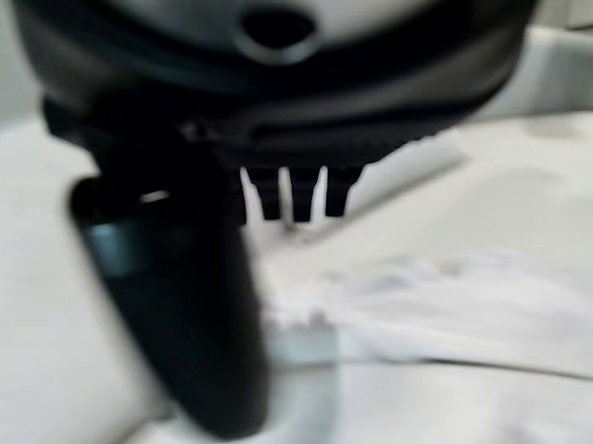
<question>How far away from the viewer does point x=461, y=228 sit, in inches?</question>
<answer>17.0 inches</answer>
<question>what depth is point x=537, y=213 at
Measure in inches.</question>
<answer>16.2 inches</answer>
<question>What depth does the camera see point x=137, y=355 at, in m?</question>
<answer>0.062 meters</answer>
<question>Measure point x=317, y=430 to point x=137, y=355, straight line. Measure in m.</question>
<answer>0.232 meters</answer>
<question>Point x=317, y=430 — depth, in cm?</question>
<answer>23.7 centimeters</answer>
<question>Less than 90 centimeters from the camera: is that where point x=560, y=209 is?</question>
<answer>yes</answer>
